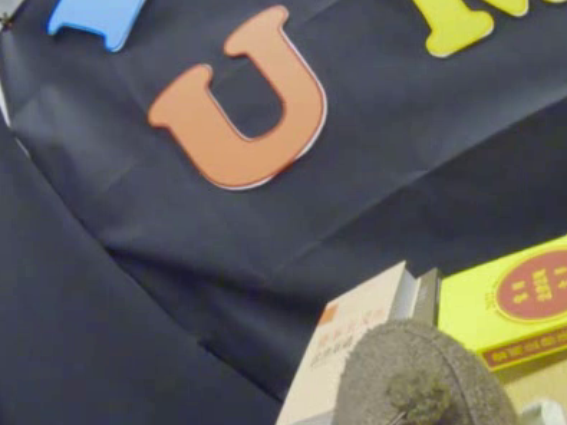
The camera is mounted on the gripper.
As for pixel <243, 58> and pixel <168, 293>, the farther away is pixel <168, 293>.
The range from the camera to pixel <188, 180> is 0.943 m.
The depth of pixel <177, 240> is 0.998 m.
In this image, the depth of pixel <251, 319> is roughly 1.010 m.
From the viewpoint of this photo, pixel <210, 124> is 0.891 m away.
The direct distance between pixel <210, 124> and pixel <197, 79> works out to 0.110 m.
